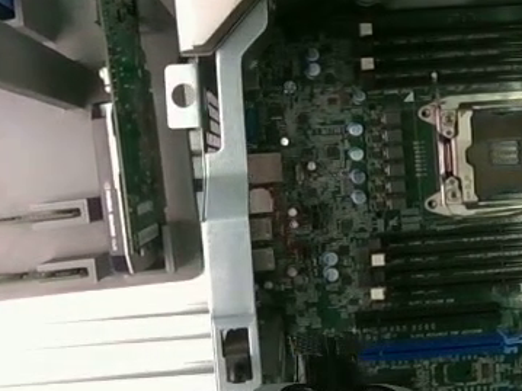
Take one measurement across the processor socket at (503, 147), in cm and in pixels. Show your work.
Physical span ≈ 7.3 cm
Opposite edges: (500, 93), (507, 211)
Span in the image = √((507 - 500)² + (211 - 93)²) = 118 px
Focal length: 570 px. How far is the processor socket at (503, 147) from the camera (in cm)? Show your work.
Distance from the camera = focal length · physical span / span in the image = 570 · 7.3 / 118 = 35.3 cm
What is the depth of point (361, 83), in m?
0.351
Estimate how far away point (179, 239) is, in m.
0.364
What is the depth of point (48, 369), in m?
0.371
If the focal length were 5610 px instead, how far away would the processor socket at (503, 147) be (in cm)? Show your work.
Distance from the camera = focal length · physical span / span in the image = 5610 · 7.3 / 118 = 347.1 cm
